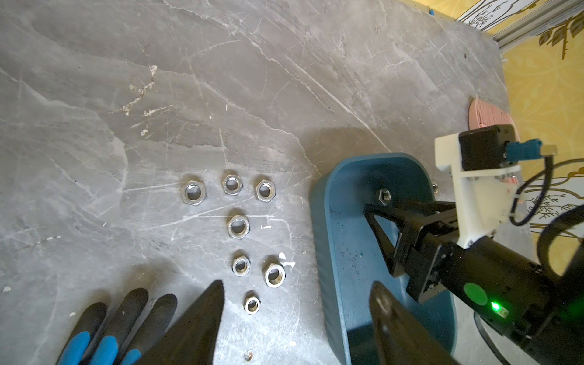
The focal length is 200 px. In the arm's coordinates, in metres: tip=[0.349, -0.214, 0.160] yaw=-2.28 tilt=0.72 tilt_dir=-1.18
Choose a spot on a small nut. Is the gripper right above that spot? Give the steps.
Small nut: at (238, 226)
Spot straight below the gripper: (244, 244)
Offset right in the image ≈ -0.008 m
Offset up in the image ≈ 0.020 m
Image right, in the arm's axes = (cos(yaw), sin(yaw)) = (cos(-2.28), sin(-2.28)) = (-0.651, -0.759)
Image up, in the arm's axes = (-sin(yaw), cos(yaw)) = (0.759, -0.651)
Move = offset right × image right + offset up × image up = -0.008 × (-0.651, -0.759) + 0.020 × (0.759, -0.651) = (0.020, -0.007) m
Target = tip + move = (0.349, -0.214) + (0.020, -0.007) = (0.369, -0.221) m
Length of the move = √(0.020² + (-0.007)²) = 0.021 m
Lined up (within 0.02 m)? 0.021 ≥ 0.02, so no
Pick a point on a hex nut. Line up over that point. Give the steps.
Hex nut: at (274, 274)
Spot straight below the gripper: (244, 244)
Offset right in the image ≈ 0.037 m
Offset up in the image ≈ -0.034 m
Image right, in the arm's axes = (cos(yaw), sin(yaw)) = (cos(-2.28), sin(-2.28)) = (-0.651, -0.759)
Image up, in the arm's axes = (-sin(yaw), cos(yaw)) = (0.759, -0.651)
Move = offset right × image right + offset up × image up = 0.037 × (-0.651, -0.759) + (-0.034) × (0.759, -0.651) = (-0.050, -0.006) m
Target = tip + move = (0.349, -0.214) + (-0.050, -0.006) = (0.299, -0.220) m
Length of the move = √((-0.050)² + (-0.006)²) = 0.050 m
Lined up before moving (within 0.02 m)? 0.050 ≥ 0.02, so no
